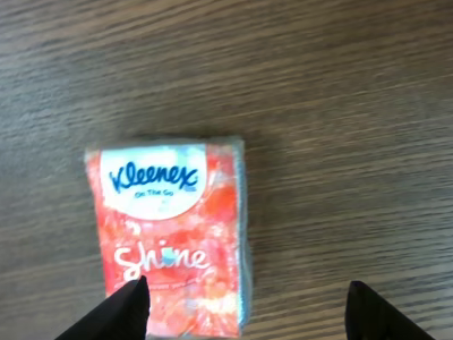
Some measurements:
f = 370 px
The Kleenex tissue pack at (169, 232) - right of the hand or not? Return a boolean.
=> False
How far in front of the tool tip does the Kleenex tissue pack at (169, 232) sit along the gripper's axis, ignoring sideways offset (centimetres)?
=> 3.4 centimeters.
